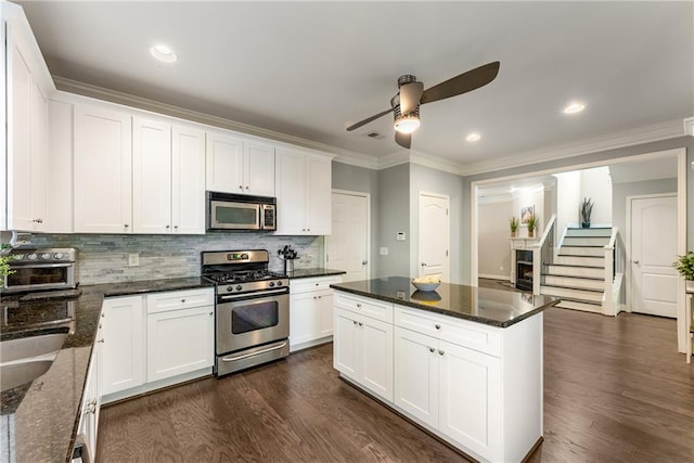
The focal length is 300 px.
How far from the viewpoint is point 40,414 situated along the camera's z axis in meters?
0.81

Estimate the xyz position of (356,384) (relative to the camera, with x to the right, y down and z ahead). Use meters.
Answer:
(0.08, 1.36, 2.72)

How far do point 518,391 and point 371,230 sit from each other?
3.47 m

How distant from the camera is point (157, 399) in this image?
2.55 m

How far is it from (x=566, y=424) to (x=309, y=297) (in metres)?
2.57

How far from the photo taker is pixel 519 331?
1801 millimetres

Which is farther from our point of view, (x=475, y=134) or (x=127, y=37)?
(x=475, y=134)

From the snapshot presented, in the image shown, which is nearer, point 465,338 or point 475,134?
point 465,338

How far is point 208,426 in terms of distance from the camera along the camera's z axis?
219cm

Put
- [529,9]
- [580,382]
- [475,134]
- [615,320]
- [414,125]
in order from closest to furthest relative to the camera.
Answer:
[529,9]
[414,125]
[580,382]
[475,134]
[615,320]

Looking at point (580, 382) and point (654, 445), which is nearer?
point (654, 445)

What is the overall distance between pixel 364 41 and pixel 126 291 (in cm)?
262

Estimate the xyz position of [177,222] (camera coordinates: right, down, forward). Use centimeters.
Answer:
(-163, -8, 292)

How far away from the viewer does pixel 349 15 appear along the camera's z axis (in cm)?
183

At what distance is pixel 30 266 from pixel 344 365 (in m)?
2.55

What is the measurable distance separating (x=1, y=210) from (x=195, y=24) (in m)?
1.46

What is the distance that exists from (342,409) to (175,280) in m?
2.02

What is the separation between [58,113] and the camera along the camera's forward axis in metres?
2.35

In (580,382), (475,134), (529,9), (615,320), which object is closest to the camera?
(529,9)

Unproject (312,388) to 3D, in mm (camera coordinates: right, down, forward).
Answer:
(-306, 1409, 2730)

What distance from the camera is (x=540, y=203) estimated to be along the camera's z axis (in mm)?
7695

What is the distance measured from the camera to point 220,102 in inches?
119

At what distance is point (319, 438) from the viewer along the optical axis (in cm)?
207
